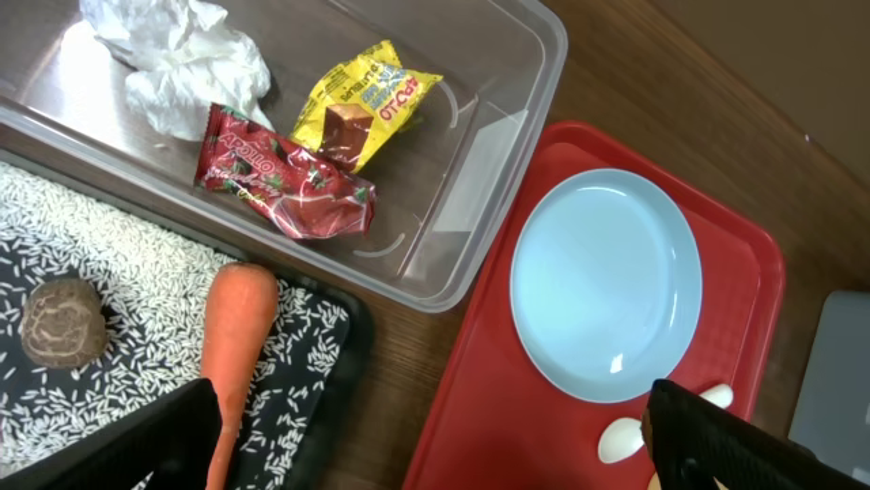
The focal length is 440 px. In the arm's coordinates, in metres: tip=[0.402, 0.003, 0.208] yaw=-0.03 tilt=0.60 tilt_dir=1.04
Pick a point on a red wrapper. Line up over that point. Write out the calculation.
Red wrapper: pixel (313, 198)
Spot straight below the gripper: (335, 313)
Offset right in the picture ≈ -0.018 m
Offset up in the picture ≈ 0.071 m
Picture right, in the arm's axes = (cos(yaw), sin(yaw)) = (cos(-0.03), sin(-0.03)) = (1.000, -0.030)
Picture up, in the arm's axes = (-sin(yaw), cos(yaw)) = (0.030, 1.000)
Move = offset right × picture right + offset up × picture up = -0.018 × (1.000, -0.030) + 0.071 × (0.030, 1.000) = (-0.016, 0.072) m
New position = tip + move = (0.402, 0.003) + (-0.016, 0.072) = (0.386, 0.075) m
Distance to move = √((-0.016)² + 0.072²) = 0.074 m
Lined up already (within 0.02 m)? 0.074 ≥ 0.02, so no
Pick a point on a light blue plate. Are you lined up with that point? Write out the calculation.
Light blue plate: pixel (605, 271)
Spot straight below the gripper: (335, 313)
Offset right in the picture ≈ 0.220 m
Offset up in the picture ≈ 0.031 m
Picture right, in the arm's axes = (cos(yaw), sin(yaw)) = (cos(-0.03), sin(-0.03)) = (1.000, -0.030)
Picture up, in the arm's axes = (-sin(yaw), cos(yaw)) = (0.030, 1.000)
Move = offset right × picture right + offset up × picture up = 0.220 × (1.000, -0.030) + 0.031 × (0.030, 1.000) = (0.221, 0.024) m
New position = tip + move = (0.402, 0.003) + (0.221, 0.024) = (0.623, 0.027) m
Distance to move = √(0.221² + 0.024²) = 0.222 m
Lined up (within 0.02 m)? 0.222 ≥ 0.02, so no
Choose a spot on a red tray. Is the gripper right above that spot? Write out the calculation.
Red tray: pixel (509, 437)
Spot straight below the gripper: (335, 313)
Offset right in the picture ≈ 0.132 m
Offset up in the picture ≈ -0.098 m
Picture right, in the arm's axes = (cos(yaw), sin(yaw)) = (cos(-0.03), sin(-0.03)) = (1.000, -0.030)
Picture up, in the arm's axes = (-sin(yaw), cos(yaw)) = (0.030, 1.000)
Move = offset right × picture right + offset up × picture up = 0.132 × (1.000, -0.030) + (-0.098) × (0.030, 1.000) = (0.129, -0.102) m
New position = tip + move = (0.402, 0.003) + (0.129, -0.102) = (0.531, -0.099) m
Distance to move = √(0.129² + (-0.102)²) = 0.164 m
Lined up (within 0.02 m)? 0.164 ≥ 0.02, so no
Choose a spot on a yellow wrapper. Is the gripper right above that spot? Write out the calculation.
Yellow wrapper: pixel (367, 95)
Spot straight below the gripper: (335, 313)
Offset right in the picture ≈ 0.013 m
Offset up in the picture ≈ 0.138 m
Picture right, in the arm's axes = (cos(yaw), sin(yaw)) = (cos(-0.03), sin(-0.03)) = (1.000, -0.030)
Picture up, in the arm's axes = (-sin(yaw), cos(yaw)) = (0.030, 1.000)
Move = offset right × picture right + offset up × picture up = 0.013 × (1.000, -0.030) + 0.138 × (0.030, 1.000) = (0.017, 0.138) m
New position = tip + move = (0.402, 0.003) + (0.017, 0.138) = (0.419, 0.141) m
Distance to move = √(0.017² + 0.138²) = 0.139 m
Lined up (within 0.02 m)? 0.139 ≥ 0.02, so no
